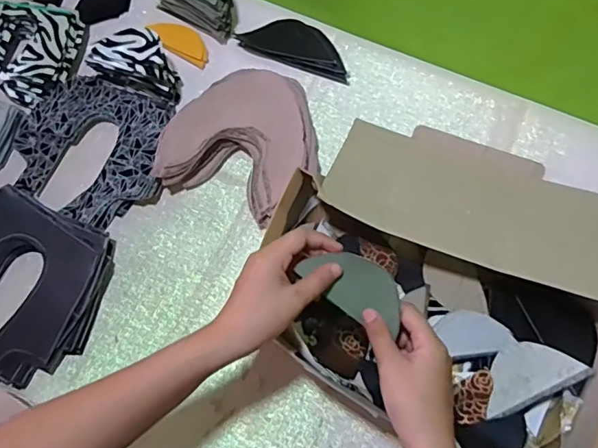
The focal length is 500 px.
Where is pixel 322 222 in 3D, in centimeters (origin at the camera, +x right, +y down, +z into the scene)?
(2.6, -0.6, 59.7)

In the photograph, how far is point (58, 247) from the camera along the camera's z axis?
570 mm

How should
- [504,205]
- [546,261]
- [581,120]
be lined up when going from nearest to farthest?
[546,261]
[504,205]
[581,120]

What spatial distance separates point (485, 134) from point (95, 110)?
508 mm

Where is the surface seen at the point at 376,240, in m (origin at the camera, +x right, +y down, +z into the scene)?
(0.087, 0.014, 0.590)

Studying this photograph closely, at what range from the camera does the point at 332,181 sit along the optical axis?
1.840 ft

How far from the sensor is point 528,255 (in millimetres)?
529

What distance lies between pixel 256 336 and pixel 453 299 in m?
0.253

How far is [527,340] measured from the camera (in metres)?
0.552

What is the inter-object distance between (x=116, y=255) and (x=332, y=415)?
0.299 metres

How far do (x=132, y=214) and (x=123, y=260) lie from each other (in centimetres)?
5.8

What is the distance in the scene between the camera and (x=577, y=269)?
0.523 metres

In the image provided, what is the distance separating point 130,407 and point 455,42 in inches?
22.30

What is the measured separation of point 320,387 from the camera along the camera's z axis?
0.565 m

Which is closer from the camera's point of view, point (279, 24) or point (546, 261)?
point (546, 261)

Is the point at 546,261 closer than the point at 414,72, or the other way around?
the point at 546,261

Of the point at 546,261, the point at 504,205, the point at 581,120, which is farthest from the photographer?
the point at 581,120

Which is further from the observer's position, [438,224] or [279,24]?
[279,24]

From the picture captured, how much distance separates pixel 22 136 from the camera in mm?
622

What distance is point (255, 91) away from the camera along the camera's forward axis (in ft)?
2.049

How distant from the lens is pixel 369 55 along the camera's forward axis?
687 millimetres

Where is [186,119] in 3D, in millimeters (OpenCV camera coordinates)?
(-140, -131, 604)

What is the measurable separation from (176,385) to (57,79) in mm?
451
